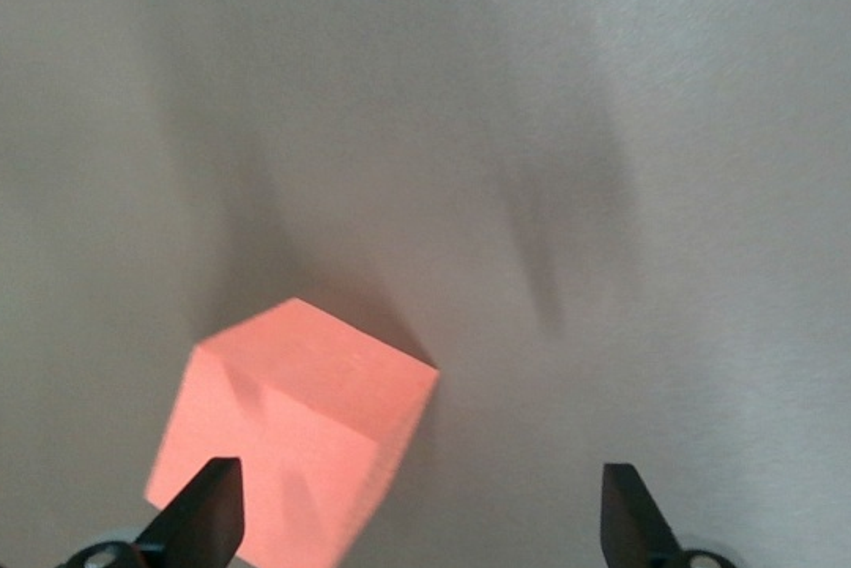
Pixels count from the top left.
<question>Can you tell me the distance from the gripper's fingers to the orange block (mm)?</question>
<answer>approx. 48 millimeters</answer>
